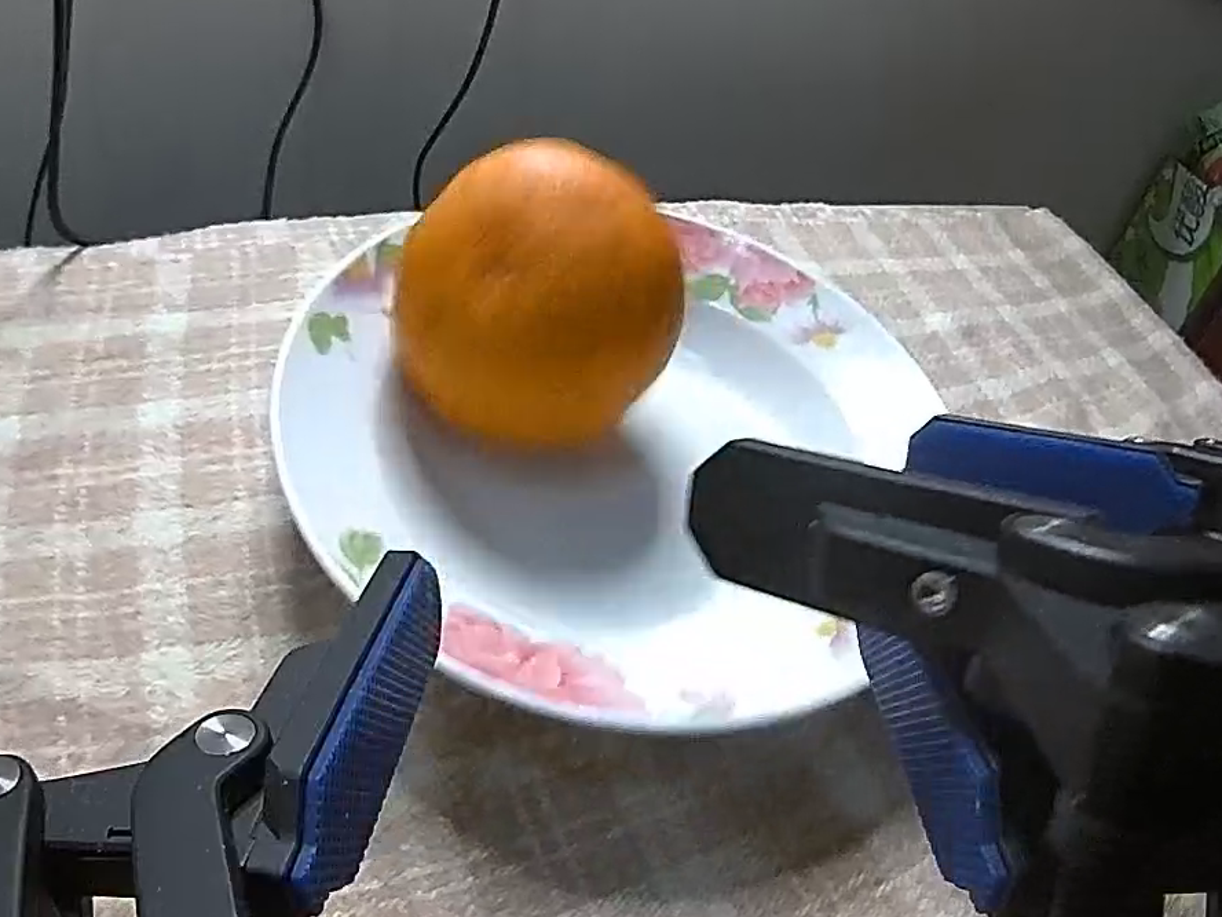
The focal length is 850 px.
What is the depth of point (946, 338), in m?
0.329
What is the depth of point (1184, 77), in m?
0.649
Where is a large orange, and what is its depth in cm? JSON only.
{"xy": [541, 274], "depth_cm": 18.7}
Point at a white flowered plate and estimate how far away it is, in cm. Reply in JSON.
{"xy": [586, 610], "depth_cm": 18.6}
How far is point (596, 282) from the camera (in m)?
0.191
